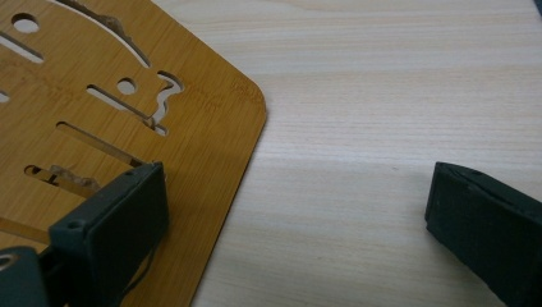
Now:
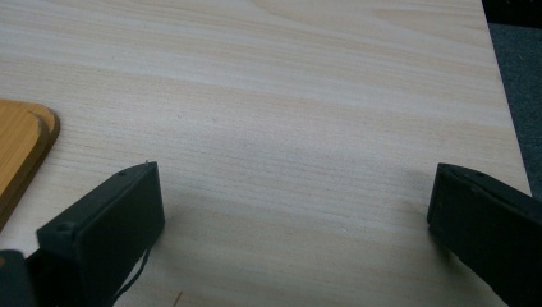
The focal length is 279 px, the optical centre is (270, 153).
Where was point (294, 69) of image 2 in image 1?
[334, 50]
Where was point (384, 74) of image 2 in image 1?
[417, 39]
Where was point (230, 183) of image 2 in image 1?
[292, 145]
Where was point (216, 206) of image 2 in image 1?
[282, 164]
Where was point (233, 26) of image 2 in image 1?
[277, 26]
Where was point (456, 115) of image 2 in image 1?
[496, 61]
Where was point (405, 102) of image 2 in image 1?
[442, 59]
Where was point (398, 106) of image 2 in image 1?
[434, 64]
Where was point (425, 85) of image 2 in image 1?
[459, 41]
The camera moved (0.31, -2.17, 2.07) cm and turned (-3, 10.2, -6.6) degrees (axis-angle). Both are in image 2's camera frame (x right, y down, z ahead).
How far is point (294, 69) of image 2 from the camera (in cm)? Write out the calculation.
Match in image 1: (334, 50)
Lens distortion: small
Corrected for the turn = (334, 50) rotated by (3, -10.2, 6.6) degrees = (296, 41)
Disparity in y = 41 - 69 = -28 px
Pixels from centre = 41 - 153 = -112 px
Depth = (focal length · move down - pixels from centre · move ahead) / disparity = (279 · (-2.17) - (-112) · 2.07) / (-28) = (-605.43 - (-231.84)) / (-28) = -373.59 / (-28) = 13.3 cm
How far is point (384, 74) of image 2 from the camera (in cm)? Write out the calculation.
Match in image 1: (417, 39)
Lens distortion: small
Corrected for the turn = (417, 39) rotated by (3, -10.2, 6.6) degrees = (373, 45)
Disparity in y = 45 - 74 = -29 px
Pixels from centre = 45 - 153 = -108 px
Depth = (focal length · move down - pixels from centre · move ahead) / disparity = (279 · (-2.17) - (-108) · 2.07) / (-29) = (-605.43 - (-223.56)) / (-29) = -381.87 / (-29) = 13.2 cm
